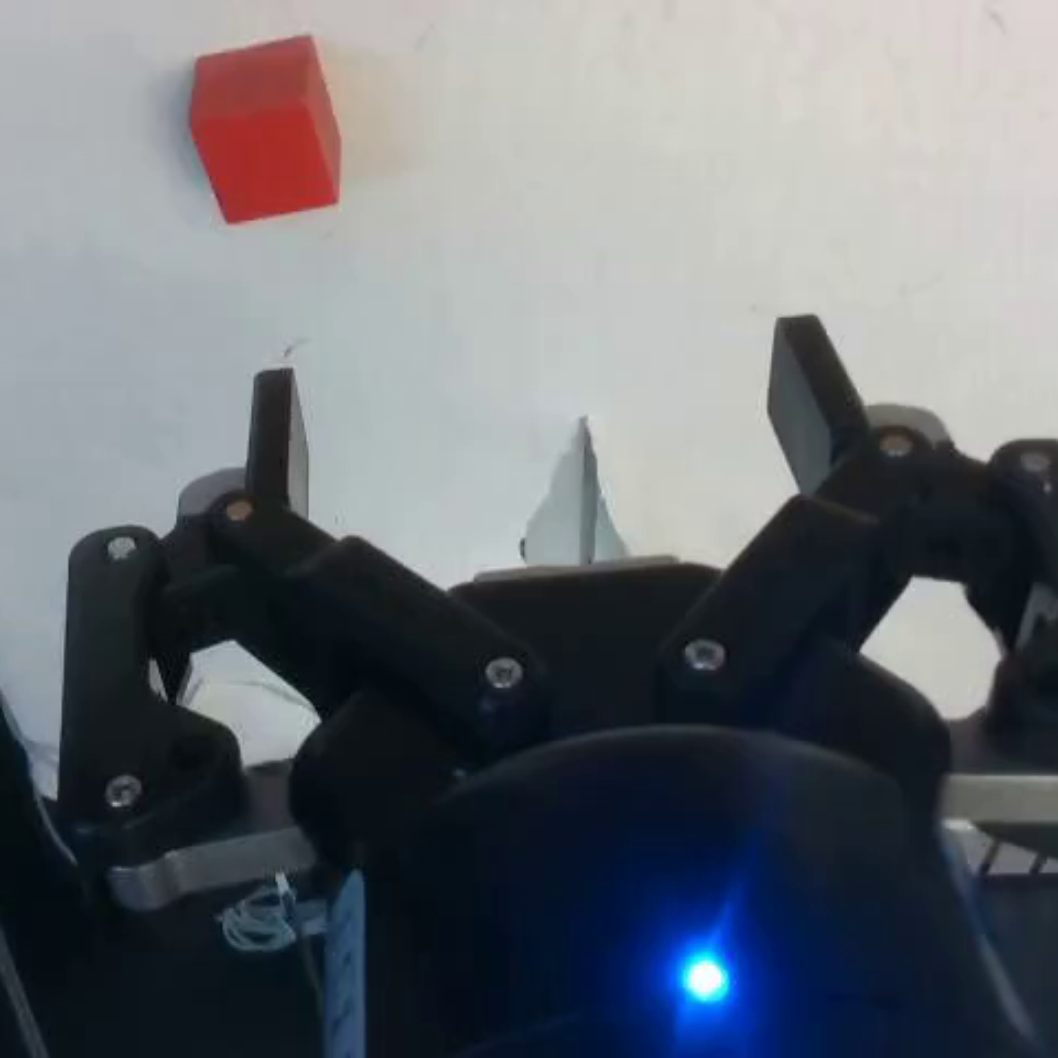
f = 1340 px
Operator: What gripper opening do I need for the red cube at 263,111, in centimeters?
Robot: 5.6 centimeters
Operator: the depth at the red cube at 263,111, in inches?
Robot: 20.2 inches
